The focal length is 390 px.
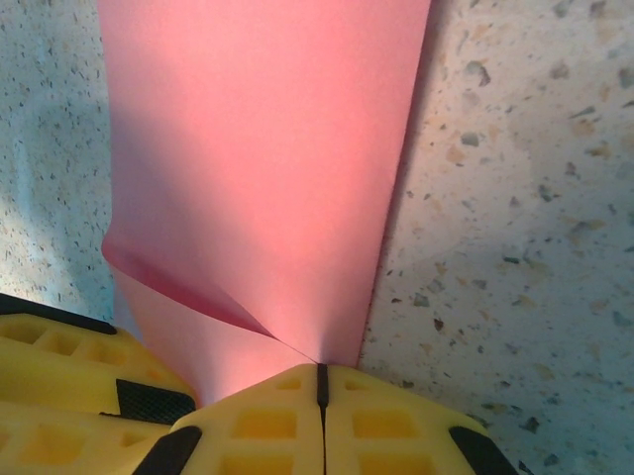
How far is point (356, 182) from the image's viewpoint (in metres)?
0.08

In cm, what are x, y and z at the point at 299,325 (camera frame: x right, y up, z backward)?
(-0.5, -2.0, -9.4)

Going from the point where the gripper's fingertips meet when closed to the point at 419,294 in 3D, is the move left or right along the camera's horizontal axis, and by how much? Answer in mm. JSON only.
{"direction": "right", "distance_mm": 19}

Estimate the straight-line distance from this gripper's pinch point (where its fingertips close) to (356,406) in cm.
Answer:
2.4

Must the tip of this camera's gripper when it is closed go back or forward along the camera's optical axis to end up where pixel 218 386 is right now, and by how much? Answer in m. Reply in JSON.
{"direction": "forward", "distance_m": 0.022}

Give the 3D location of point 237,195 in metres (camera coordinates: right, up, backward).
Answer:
(-0.020, 0.011, -0.096)

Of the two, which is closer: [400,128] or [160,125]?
[400,128]

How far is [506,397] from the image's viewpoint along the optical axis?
7.2 centimetres

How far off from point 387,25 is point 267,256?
0.06 metres

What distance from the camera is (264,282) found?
3.83 inches

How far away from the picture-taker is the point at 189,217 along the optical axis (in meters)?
0.11

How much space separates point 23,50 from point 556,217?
173 millimetres

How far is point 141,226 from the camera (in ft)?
0.39

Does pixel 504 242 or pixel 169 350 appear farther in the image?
pixel 169 350

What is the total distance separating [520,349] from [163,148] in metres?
0.10

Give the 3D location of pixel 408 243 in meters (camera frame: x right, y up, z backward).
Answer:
(0.018, 0.000, -0.076)

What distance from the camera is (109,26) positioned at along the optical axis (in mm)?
108

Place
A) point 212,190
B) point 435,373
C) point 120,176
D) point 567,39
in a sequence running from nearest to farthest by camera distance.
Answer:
point 567,39 < point 435,373 < point 212,190 < point 120,176

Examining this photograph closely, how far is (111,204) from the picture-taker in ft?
0.42

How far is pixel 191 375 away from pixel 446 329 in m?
0.08

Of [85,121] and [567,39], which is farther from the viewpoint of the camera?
[85,121]

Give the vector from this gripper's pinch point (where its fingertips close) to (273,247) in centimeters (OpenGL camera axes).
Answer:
(-1.2, 3.3, 0.0)

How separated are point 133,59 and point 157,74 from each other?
0.01 meters

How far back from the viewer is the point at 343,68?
7.5cm

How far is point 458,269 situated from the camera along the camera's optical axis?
72mm

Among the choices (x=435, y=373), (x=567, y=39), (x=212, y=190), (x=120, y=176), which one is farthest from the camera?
(x=120, y=176)

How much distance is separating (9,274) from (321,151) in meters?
0.19
